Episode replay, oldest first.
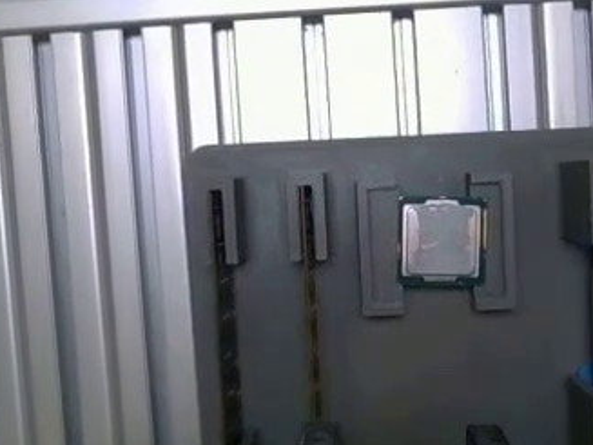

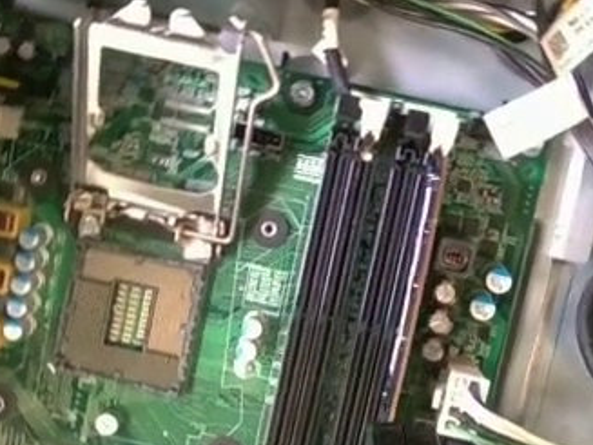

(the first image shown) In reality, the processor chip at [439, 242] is 3.3 cm wide.
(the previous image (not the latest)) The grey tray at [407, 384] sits 30.8 cm from the camera.
